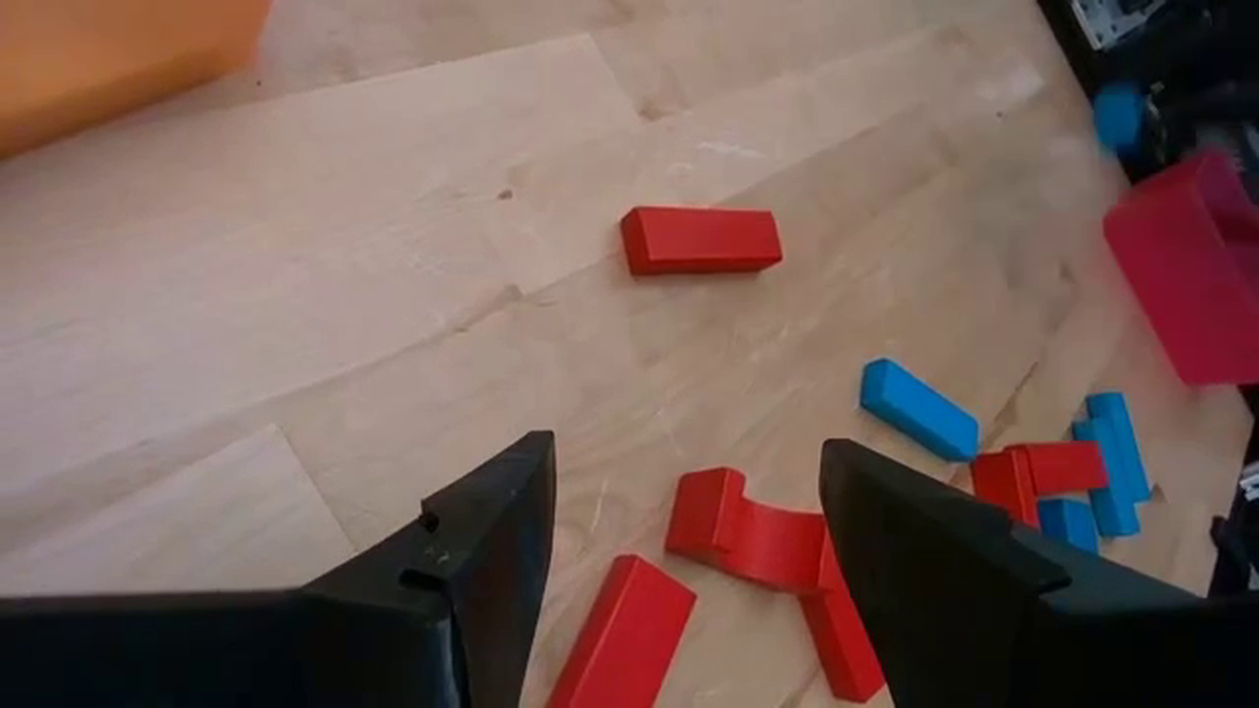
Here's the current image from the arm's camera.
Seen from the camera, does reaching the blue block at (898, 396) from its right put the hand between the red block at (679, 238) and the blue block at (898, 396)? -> No.
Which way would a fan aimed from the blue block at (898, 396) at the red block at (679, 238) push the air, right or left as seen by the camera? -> Left.
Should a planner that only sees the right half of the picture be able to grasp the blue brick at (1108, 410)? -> Yes.
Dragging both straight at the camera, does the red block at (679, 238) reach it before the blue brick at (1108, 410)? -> Yes.
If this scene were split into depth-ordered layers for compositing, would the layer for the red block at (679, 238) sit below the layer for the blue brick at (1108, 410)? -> No.
